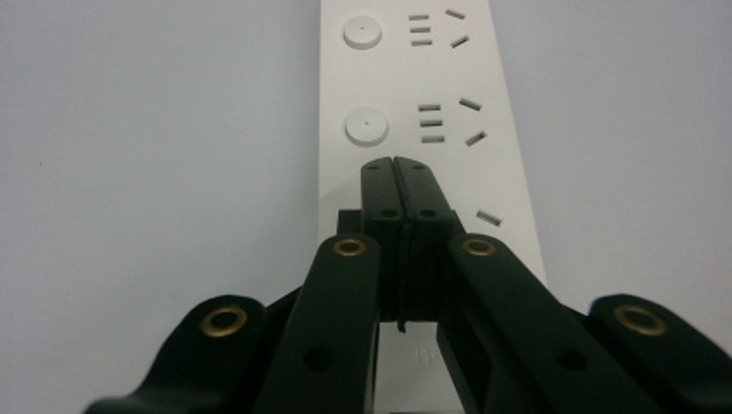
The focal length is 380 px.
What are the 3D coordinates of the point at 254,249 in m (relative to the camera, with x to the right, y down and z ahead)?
(-0.045, 0.017, 0.153)

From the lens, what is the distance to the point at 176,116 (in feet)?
0.587

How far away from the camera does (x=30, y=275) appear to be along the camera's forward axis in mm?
154

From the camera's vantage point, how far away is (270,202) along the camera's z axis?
0.160 m

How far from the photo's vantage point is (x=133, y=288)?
14.9 centimetres

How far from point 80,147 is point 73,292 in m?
0.070

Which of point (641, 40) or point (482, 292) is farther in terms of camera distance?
point (641, 40)

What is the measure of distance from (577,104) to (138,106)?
0.208 metres

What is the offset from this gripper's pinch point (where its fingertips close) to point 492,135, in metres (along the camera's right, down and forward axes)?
(0.035, -0.027, 0.021)

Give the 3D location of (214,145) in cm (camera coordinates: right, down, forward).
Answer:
(-7.0, -2.8, 17.2)

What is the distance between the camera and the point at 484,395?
0.217ft

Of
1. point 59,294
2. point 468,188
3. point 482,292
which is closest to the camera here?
point 482,292

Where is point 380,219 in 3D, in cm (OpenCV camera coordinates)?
(0.3, 0.3, 8.3)

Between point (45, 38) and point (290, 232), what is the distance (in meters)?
0.183

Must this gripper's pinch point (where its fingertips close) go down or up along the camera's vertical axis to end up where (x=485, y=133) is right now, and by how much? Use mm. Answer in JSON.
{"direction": "up", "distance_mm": 28}

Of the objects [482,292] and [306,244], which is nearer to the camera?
[482,292]

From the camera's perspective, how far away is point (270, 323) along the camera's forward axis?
0.210ft

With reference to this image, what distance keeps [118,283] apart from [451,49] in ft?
0.535

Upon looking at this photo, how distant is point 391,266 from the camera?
8.6 centimetres

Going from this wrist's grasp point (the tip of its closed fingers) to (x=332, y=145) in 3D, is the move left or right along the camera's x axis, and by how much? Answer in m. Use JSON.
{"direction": "left", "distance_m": 0.022}

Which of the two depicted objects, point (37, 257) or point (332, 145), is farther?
point (37, 257)

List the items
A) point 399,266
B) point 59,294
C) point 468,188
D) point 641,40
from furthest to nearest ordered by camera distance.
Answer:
point 641,40 → point 59,294 → point 468,188 → point 399,266

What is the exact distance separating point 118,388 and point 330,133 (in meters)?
0.122

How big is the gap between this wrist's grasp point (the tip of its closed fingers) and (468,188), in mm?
30

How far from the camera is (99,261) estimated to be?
15.4 cm

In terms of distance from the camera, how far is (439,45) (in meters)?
0.148

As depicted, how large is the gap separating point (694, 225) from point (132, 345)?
222mm
